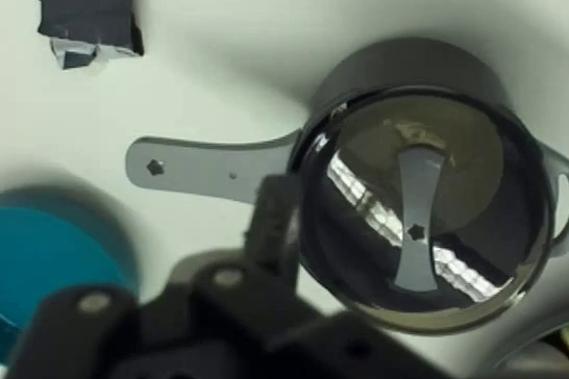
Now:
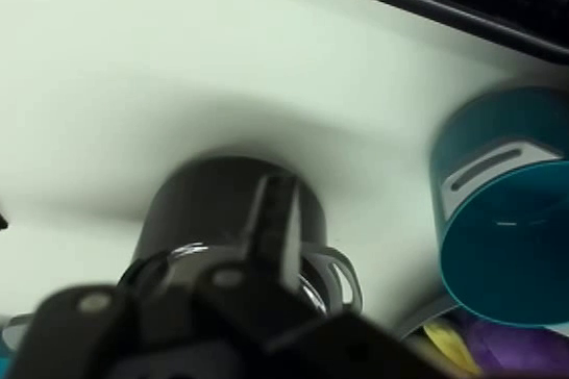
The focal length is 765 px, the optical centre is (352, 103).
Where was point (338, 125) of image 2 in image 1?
out of view
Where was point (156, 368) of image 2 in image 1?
on the gripper
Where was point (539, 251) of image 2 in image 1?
out of view
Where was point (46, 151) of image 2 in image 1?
out of view
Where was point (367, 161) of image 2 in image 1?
out of view
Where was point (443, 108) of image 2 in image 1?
out of view
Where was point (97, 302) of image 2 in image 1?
on the gripper
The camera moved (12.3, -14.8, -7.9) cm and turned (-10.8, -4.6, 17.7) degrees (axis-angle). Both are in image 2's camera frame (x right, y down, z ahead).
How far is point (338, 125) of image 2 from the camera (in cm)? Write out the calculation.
Match in image 1: out of view, so can't triangulate
Depth by eye ≈ 44.0 cm
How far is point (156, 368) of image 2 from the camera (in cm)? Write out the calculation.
Match in image 1: it moves with the camera, so can't triangulate
Depth by eye ≈ 11.1 cm
